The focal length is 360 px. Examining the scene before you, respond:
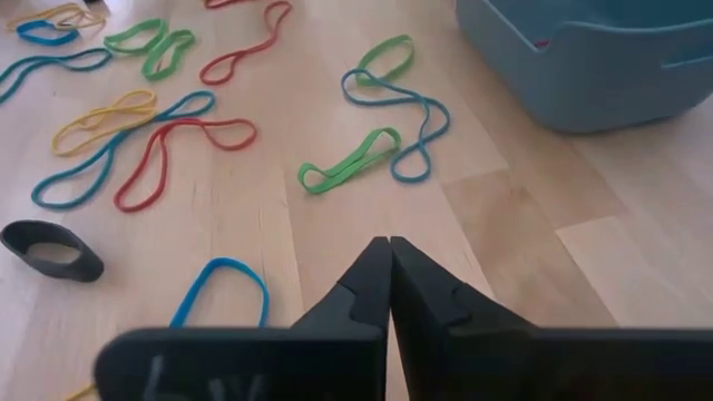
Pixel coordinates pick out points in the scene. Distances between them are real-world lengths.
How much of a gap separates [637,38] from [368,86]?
0.168 meters

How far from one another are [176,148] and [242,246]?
0.104 m

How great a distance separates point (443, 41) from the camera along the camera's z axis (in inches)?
12.48

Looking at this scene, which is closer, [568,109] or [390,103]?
[568,109]

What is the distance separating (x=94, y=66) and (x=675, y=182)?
0.458 metres

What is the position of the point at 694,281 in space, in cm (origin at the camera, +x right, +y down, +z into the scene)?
(16.3, 3.9, 17.1)

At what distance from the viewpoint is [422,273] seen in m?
0.081

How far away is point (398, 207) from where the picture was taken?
0.210m

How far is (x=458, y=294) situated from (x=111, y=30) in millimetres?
453

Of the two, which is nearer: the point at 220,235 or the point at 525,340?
the point at 525,340

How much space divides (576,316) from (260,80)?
272mm

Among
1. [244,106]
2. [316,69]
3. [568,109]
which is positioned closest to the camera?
[568,109]

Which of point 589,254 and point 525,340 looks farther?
point 589,254

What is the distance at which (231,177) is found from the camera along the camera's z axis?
0.765ft

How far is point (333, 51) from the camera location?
319 mm

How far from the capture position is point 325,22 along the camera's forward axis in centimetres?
35.3

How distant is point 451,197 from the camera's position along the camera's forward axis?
0.212 m

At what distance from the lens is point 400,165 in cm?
23.0

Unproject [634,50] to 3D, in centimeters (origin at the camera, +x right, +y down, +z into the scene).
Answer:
(14.2, -7.6, 18.1)

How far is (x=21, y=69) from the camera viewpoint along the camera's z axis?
0.336 metres

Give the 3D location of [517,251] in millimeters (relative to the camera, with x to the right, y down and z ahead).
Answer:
(85, 26, 188)

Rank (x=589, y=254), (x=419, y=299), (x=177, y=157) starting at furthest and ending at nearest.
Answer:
(x=177, y=157) → (x=589, y=254) → (x=419, y=299)

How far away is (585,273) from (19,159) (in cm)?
37.2
